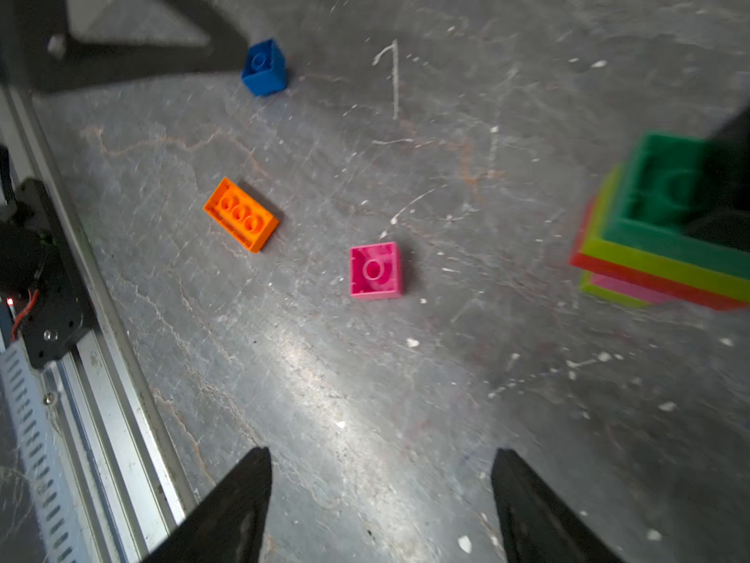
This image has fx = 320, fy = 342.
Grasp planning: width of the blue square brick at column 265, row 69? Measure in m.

My estimate is 0.040 m.

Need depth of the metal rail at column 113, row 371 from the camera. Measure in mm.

273 mm or so.

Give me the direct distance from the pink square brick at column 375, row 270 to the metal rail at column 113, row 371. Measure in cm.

That's roughly 25.0 cm.

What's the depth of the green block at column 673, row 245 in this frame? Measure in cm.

The green block at column 673, row 245 sits about 10.4 cm away.

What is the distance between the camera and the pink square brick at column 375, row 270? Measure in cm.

Maybe 21.2 cm.

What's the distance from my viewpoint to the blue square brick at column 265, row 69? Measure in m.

0.268 m or so.

